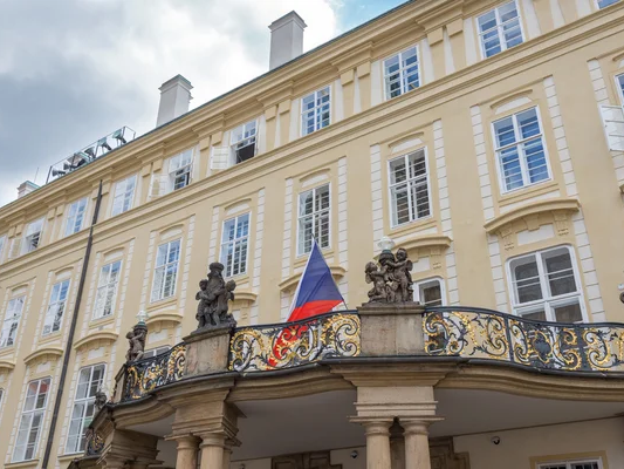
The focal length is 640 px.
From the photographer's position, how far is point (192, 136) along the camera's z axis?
22431mm

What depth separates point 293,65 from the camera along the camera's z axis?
20081 mm

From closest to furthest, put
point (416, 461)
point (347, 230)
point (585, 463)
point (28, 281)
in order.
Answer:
point (416, 461), point (585, 463), point (347, 230), point (28, 281)

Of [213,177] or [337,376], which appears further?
[213,177]

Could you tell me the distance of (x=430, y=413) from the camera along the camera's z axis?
30.0 ft

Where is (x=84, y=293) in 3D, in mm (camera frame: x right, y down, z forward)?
(-8015, 2087, 22613)

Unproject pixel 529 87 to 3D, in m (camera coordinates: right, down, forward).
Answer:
(5.24, -3.54, 15.17)

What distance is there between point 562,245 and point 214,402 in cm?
768

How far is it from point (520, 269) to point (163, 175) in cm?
1374

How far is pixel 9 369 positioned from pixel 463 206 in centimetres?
1777

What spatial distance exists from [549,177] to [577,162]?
65 centimetres

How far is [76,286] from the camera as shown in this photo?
23.1m

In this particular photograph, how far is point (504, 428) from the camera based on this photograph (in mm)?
12137

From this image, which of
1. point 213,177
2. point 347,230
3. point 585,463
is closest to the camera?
point 585,463

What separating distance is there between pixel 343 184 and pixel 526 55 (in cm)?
566

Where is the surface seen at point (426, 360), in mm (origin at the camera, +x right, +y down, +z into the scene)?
(1677, 1839, 9245)

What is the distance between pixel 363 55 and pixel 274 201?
16.6ft

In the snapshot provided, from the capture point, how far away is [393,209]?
52.9ft

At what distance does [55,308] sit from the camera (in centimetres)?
2350

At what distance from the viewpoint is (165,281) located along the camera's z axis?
20206 millimetres

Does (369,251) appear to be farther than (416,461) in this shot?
Yes

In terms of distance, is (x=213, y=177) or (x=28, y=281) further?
(x=28, y=281)

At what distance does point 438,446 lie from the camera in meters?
12.7
